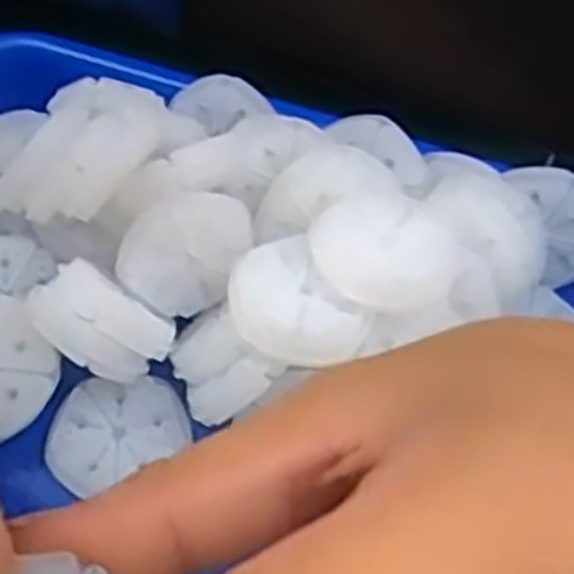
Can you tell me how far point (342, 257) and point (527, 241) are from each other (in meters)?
0.05

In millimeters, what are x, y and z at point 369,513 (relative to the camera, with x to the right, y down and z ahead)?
(10, 28, 120)

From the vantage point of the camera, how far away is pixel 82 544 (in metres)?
0.16

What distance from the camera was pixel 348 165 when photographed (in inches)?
10.67

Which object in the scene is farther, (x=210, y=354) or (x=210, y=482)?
(x=210, y=354)

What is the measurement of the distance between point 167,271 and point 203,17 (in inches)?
5.09

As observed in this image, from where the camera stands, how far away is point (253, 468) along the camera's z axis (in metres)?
0.16

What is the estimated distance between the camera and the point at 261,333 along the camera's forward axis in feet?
0.79

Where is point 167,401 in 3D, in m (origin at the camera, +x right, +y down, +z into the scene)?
(-0.033, 0.032, 0.266)

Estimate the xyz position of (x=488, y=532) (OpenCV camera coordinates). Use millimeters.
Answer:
(24, 29, 118)

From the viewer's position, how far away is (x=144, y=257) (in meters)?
0.26

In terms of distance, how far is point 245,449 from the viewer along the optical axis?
0.535 ft

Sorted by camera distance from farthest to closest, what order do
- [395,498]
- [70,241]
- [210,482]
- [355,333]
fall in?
[70,241] > [355,333] > [210,482] > [395,498]

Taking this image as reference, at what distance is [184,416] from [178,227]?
0.05 m

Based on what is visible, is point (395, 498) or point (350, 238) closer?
point (395, 498)

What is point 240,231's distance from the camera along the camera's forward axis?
26.3cm

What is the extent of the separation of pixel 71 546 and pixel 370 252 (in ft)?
0.39

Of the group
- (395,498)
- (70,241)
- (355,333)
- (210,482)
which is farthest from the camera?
(70,241)

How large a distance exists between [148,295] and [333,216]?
5.6 centimetres

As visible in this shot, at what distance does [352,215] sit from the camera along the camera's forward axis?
257 millimetres

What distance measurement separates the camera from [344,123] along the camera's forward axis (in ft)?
0.94

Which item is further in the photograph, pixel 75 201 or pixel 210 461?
pixel 75 201

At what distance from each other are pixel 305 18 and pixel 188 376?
0.432 feet
